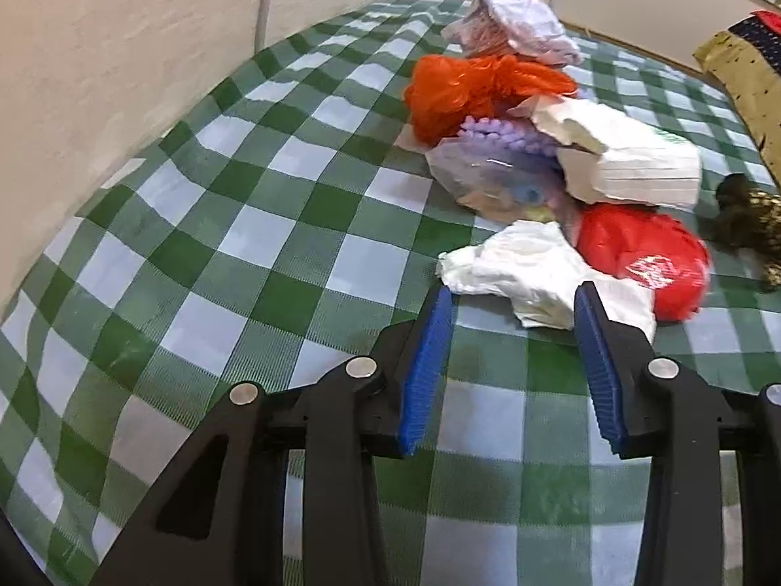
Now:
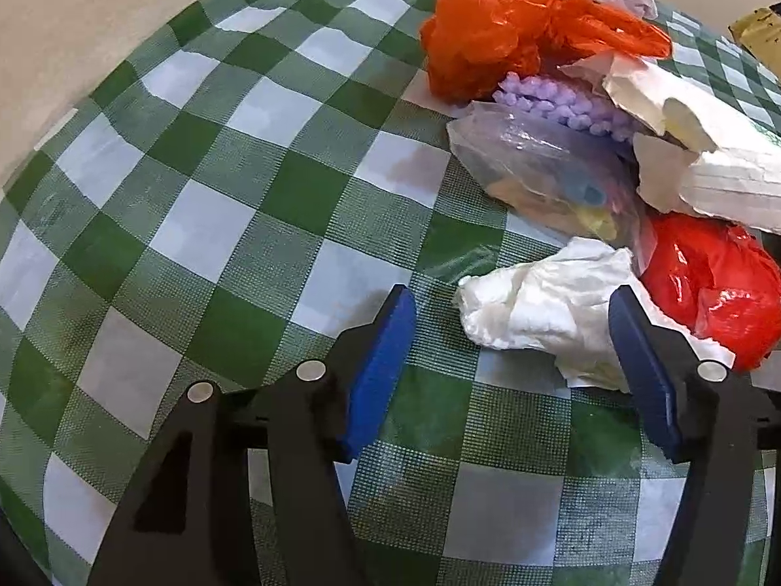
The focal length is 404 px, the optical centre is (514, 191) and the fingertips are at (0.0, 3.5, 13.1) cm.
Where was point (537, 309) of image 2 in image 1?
[492, 263]
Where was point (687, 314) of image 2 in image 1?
[610, 271]
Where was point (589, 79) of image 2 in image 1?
[523, 115]
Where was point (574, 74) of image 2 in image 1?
[519, 113]
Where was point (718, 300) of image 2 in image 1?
[636, 261]
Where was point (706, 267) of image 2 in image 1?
[625, 238]
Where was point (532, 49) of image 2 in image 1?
[486, 99]
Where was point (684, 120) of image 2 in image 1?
[579, 131]
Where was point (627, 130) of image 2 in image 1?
[552, 147]
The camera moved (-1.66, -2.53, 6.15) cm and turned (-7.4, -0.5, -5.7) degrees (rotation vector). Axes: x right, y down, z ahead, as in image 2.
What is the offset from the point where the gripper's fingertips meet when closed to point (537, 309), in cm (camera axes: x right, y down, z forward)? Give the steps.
Same point in image 1: (492, 263)
Lens distortion: small
With the camera's turn undone = (492, 263) rotated by (7.4, 0.5, 5.7) degrees = (491, 208)
Shift in y = 208 - 309 = -101 px
Pixels from centre = 208 - 191 = 17 px
Depth = (focal length × move down - pixels from centre × move ahead) / shift = (404 × (-2.53) - 17 × 6.15) / (-101) = (-1022.12 - 104.55) / (-101) = -1126.67 / (-101) = 11.2 cm
Right of the camera ≈ 0.7 cm
Down from the camera ≈ 3.4 cm
From the fingertips = (right, down, depth) - fingertips = (0.7, 3.4, 11.2) - (0.0, 3.5, 13.1) = (0.7, -0.1, -1.9) cm
Between the fingers? yes
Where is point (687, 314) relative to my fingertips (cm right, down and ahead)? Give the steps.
Same point in image 1: (610, 271)
Lens distortion: too large to triangulate
Estimated depth ≈ 13.3 cm
Right of the camera ≈ 6.4 cm
Down from the camera ≈ 4.5 cm
From the fingertips = (right, down, depth) - fingertips = (6.4, 4.5, 13.3) - (0.0, 3.5, 13.1) = (6.4, 1.0, 0.2) cm
Between the fingers? no
